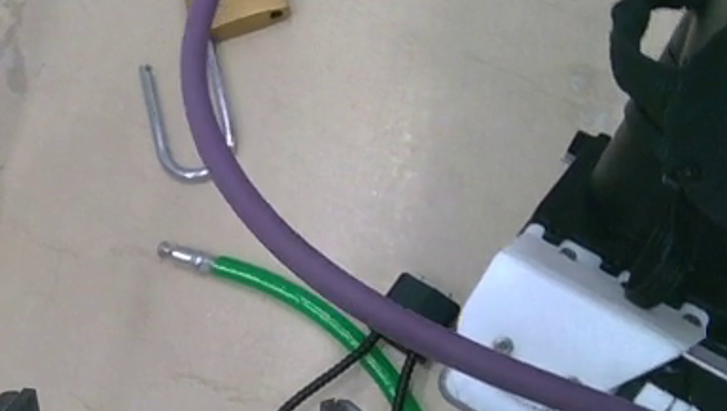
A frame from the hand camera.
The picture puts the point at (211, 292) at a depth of 42.5 cm.
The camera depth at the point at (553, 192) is 29.3 cm.
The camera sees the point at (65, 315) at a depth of 42.7 cm.
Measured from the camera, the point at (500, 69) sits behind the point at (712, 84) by 27.2 cm.
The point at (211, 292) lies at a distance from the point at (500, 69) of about 19.2 cm.
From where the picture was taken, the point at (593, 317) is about 22.8 cm away.
